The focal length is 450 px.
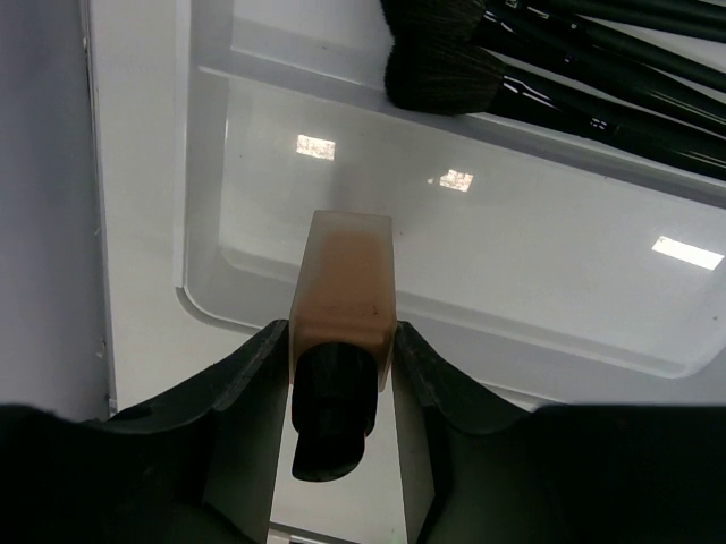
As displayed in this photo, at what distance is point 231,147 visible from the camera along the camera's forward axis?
0.19 m

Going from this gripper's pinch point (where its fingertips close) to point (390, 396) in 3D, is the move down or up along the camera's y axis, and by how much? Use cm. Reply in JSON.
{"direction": "down", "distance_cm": 5.5}

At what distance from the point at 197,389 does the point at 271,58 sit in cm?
13.3

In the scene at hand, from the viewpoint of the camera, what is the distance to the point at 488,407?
77 mm

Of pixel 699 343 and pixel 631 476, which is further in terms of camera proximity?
pixel 699 343

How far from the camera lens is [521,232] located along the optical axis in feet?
0.65

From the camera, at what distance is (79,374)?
306 millimetres

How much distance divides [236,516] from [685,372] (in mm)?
247

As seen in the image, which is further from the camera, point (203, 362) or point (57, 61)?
point (203, 362)

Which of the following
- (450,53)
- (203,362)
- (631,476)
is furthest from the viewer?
(203,362)

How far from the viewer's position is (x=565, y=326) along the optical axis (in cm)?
22.5

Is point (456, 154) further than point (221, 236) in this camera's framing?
No

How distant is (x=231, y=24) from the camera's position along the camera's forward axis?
16.2 cm

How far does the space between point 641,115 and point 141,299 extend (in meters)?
0.25

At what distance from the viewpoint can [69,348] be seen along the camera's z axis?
0.927 ft

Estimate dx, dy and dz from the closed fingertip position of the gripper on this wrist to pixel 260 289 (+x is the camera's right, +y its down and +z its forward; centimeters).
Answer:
(-4.3, -1.2, 7.0)

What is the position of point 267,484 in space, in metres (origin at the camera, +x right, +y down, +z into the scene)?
(-0.023, 0.051, 0.109)

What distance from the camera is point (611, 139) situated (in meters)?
0.16

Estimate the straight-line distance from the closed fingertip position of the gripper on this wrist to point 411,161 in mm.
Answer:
80

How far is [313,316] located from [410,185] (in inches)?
3.51

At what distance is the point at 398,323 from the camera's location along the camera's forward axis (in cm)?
13.9

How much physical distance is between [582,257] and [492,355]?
6.5 cm

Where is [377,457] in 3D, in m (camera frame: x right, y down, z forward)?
(0.013, 0.124, 0.309)

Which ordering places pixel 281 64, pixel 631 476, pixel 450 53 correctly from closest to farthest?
pixel 631 476
pixel 450 53
pixel 281 64

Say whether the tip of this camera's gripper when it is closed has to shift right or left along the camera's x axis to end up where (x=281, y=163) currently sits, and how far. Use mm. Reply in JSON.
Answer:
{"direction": "left", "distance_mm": 28}

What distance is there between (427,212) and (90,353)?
0.850ft

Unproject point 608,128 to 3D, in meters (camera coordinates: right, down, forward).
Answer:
(0.090, -0.055, 0.159)
